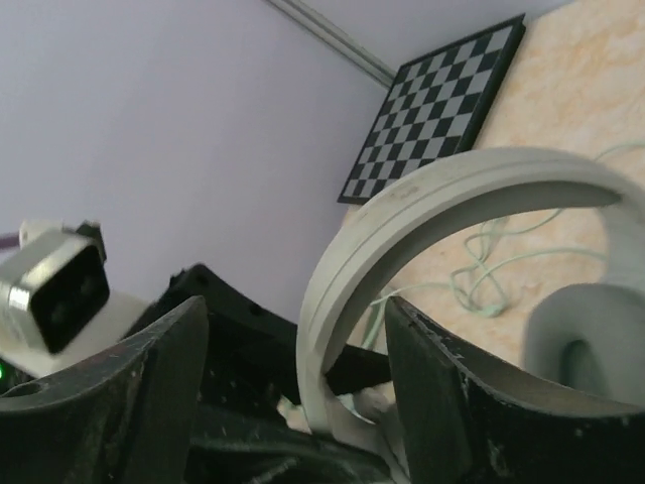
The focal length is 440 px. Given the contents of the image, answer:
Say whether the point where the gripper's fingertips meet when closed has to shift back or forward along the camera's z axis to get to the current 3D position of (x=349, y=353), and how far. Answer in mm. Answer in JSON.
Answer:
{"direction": "forward", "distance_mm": 71}

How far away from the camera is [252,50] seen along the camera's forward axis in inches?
33.02

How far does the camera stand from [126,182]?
2.465 feet

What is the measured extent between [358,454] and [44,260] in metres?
0.15

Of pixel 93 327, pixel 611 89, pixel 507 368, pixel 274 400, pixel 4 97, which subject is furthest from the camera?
pixel 4 97

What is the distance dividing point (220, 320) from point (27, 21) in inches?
28.93

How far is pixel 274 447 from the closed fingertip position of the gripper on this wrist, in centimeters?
6.4

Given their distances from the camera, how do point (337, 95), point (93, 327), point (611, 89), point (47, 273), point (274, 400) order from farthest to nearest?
point (337, 95), point (611, 89), point (274, 400), point (93, 327), point (47, 273)

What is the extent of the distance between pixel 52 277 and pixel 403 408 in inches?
5.64

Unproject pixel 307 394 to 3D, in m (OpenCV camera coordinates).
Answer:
(-0.006, 0.062, 0.177)

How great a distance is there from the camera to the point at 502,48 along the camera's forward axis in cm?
63.8

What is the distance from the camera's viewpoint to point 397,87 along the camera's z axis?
884 millimetres

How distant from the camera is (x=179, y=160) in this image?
0.79 metres

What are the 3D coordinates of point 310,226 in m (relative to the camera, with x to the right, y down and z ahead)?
(-0.025, -0.032, 0.905)

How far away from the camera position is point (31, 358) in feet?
0.60

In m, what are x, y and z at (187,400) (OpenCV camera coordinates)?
(-0.037, 0.044, 0.119)

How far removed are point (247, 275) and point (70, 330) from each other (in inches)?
26.35

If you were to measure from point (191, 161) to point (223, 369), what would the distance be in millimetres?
638

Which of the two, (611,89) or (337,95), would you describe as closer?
(611,89)

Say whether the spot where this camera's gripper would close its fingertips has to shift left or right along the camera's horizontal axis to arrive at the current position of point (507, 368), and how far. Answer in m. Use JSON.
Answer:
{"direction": "right", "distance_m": 0.046}

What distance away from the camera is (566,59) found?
1.800 feet

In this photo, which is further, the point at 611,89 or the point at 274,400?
the point at 611,89

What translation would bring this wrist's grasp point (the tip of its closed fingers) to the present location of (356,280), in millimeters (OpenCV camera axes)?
(21, -8, 6)

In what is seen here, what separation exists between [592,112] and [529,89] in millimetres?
118

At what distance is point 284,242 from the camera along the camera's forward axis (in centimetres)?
88.2

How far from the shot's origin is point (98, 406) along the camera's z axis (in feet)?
0.22

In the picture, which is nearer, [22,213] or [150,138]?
[22,213]
